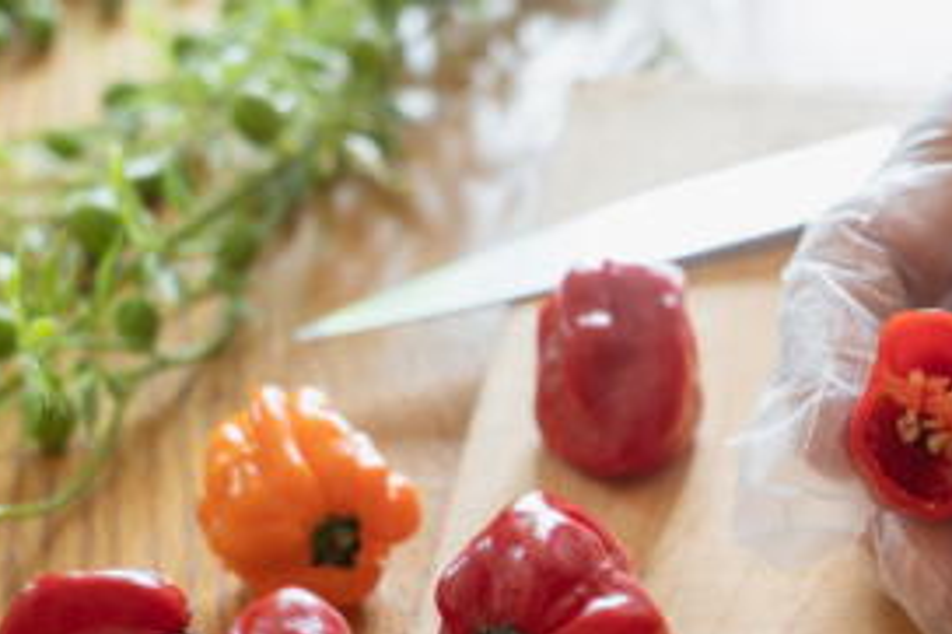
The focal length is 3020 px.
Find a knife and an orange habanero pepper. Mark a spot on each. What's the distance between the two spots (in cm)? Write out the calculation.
Knife: pixel (631, 232), depth: about 63.6 cm
Orange habanero pepper: pixel (302, 499), depth: about 57.2 cm
Gap across the image: about 8.3 cm
Depth gap = 63.6 - 57.2 = 6.4 cm
Straight-line distance = sqrt(gap across the image^2 + depth gap^2) = sqrt(8.3^2 + 6.4^2) = 10.5 cm
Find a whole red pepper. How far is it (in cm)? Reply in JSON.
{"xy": [551, 618], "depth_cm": 53.6}
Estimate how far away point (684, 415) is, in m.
0.589
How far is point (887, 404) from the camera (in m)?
0.529
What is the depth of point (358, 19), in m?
0.710
